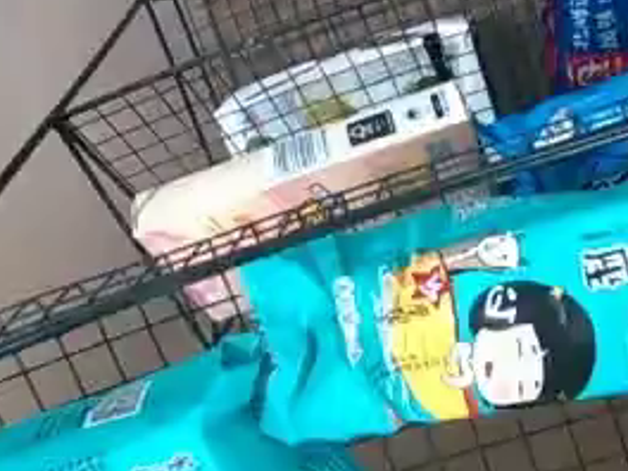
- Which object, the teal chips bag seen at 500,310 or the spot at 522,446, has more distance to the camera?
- The spot at 522,446
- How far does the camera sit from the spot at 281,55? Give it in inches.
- 22.8 inches
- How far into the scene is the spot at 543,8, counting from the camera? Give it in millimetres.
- 517 millimetres
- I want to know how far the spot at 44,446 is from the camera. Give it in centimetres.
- 24.5 centimetres
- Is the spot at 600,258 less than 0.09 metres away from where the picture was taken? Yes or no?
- No
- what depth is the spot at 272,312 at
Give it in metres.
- 0.226 metres
